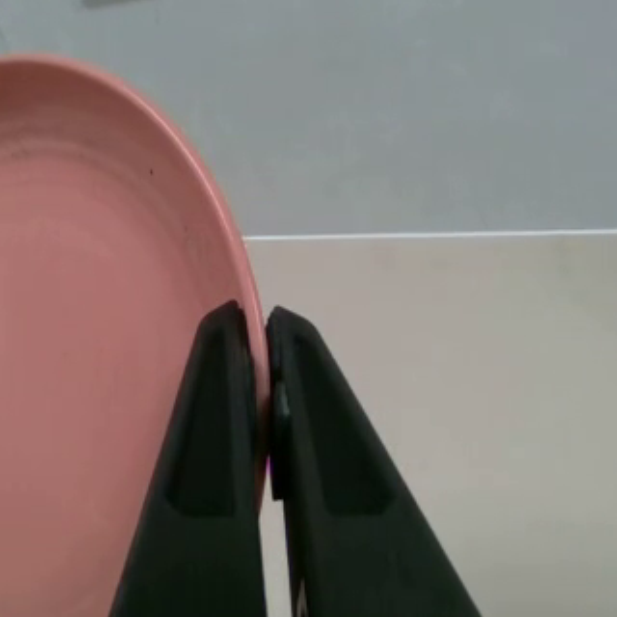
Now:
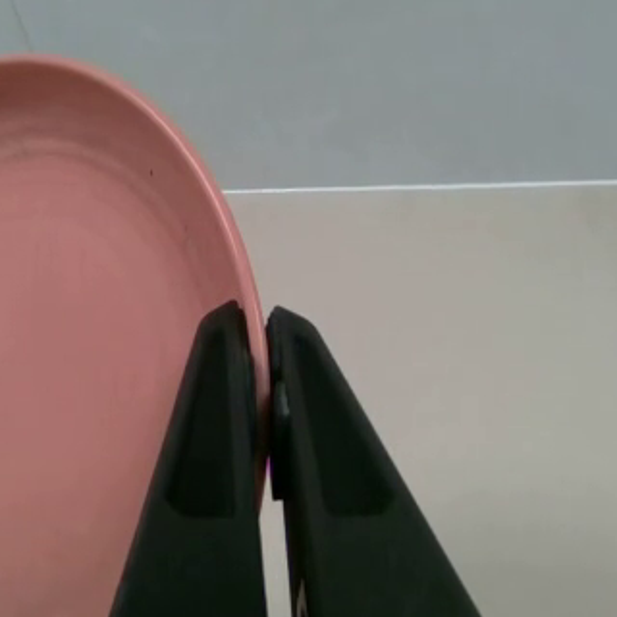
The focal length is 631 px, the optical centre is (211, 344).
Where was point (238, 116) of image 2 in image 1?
[225, 166]
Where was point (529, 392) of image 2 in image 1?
[505, 432]
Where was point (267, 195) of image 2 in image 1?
[254, 241]
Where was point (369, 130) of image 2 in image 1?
[350, 180]
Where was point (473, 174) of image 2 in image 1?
[450, 222]
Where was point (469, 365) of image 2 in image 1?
[448, 406]
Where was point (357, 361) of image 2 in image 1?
hidden
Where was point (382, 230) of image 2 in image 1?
[365, 275]
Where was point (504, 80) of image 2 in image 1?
[476, 135]
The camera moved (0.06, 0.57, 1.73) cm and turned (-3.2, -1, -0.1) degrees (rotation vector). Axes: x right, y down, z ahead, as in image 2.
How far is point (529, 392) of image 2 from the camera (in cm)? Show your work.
Match in image 1: (505, 432)
Lens distortion: small
Corrected for the turn = (505, 432) rotated by (3.2, 1, 0.1) degrees = (517, 397)
Disparity in x = 517 - 529 = -12 px
Pixels from centre = 517 - 211 = 306 px
Depth = (focal length * move right - pixels from centre * move ahead) / disparity = (631 * 0.06 - 306 * 1.73) / (-12) = (37.86 - 529.38) / (-12) = -491.52 / (-12) = 41.0 cm
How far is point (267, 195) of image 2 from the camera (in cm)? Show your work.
Match in image 1: (254, 241)
Lens distortion: small
Corrected for the turn = (254, 241) rotated by (3.2, 1, 0.1) degrees = (266, 204)
Disparity in y = 204 - 195 = 9 px, too small to triangulate
Depth by eye: about 64.8 cm
